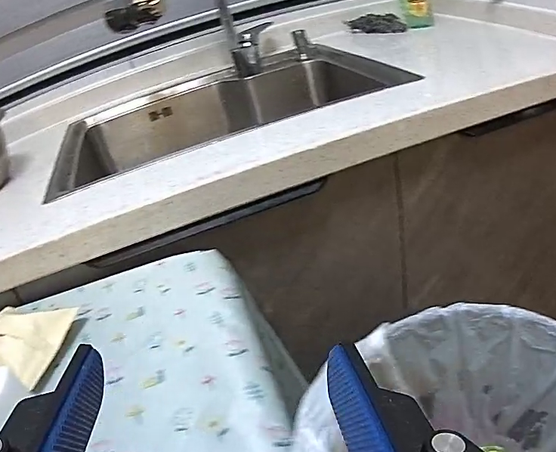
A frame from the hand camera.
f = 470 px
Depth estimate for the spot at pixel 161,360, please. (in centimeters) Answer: 38.1 centimeters
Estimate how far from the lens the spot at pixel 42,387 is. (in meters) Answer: 0.374 meters
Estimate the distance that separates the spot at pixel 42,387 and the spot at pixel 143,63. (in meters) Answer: 0.789 meters
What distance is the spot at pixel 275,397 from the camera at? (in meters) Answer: 0.332 meters
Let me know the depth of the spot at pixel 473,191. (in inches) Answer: 26.1 inches
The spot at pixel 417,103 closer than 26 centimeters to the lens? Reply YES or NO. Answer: NO
